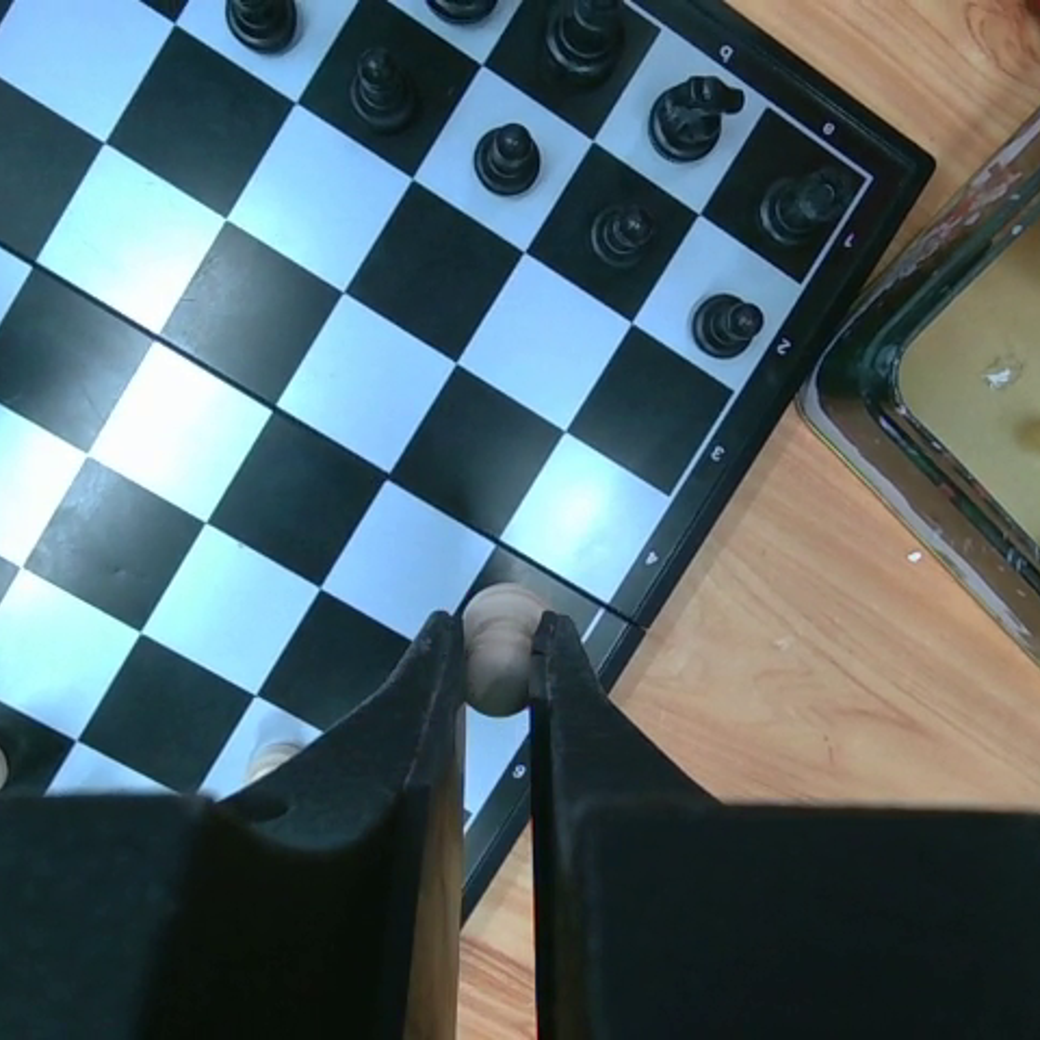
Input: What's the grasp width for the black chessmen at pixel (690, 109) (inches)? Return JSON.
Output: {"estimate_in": 0.7}
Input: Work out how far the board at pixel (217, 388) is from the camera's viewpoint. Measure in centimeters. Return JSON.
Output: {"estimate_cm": 22.1}
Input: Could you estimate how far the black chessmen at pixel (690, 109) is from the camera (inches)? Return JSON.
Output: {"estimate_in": 8.5}
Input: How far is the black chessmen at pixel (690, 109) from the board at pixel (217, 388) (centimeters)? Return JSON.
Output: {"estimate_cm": 12.9}
